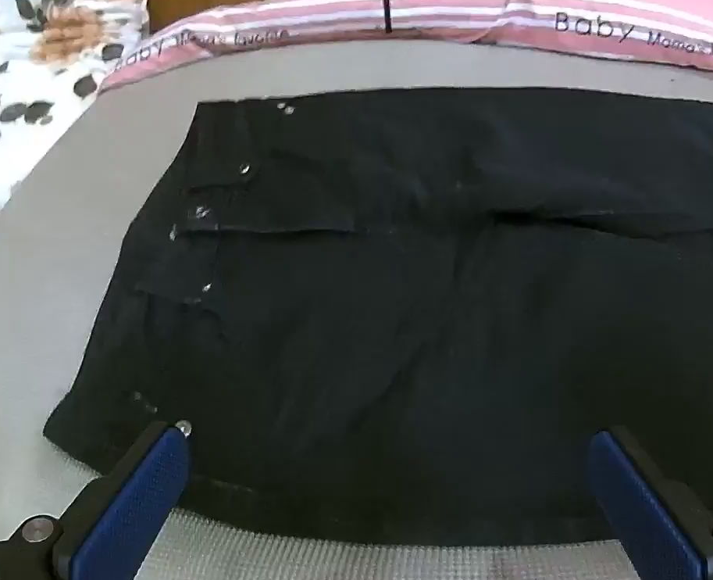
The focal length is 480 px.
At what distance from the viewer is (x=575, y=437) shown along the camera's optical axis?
213 mm

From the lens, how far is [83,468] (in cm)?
23.8

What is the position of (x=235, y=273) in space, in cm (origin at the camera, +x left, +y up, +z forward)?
(7.7, 1.0, 30.0)

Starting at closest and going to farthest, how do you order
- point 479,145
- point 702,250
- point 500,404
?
point 500,404
point 702,250
point 479,145

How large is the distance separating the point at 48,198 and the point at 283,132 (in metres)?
0.268

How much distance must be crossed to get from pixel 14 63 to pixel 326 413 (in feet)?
2.599

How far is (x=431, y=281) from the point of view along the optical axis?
0.925 ft

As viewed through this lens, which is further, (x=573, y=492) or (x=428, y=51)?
(x=428, y=51)

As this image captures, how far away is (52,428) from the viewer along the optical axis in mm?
238

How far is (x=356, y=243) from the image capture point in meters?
0.304

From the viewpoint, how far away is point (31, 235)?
15.43 inches

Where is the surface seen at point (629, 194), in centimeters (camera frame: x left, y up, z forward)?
(-20.0, 7.0, 30.9)

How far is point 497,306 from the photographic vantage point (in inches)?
10.48

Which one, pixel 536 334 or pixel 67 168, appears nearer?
pixel 536 334

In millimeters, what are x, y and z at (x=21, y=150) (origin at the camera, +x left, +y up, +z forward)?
(443, 180, 502)

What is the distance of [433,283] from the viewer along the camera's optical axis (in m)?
0.281

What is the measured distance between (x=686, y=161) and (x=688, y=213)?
75mm

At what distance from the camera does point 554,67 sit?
1.492ft

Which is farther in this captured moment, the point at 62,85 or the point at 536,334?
the point at 62,85

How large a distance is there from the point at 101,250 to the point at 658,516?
399mm

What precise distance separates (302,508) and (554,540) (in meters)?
0.115

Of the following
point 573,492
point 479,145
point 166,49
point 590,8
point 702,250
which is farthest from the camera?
point 166,49

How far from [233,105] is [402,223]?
0.758 ft
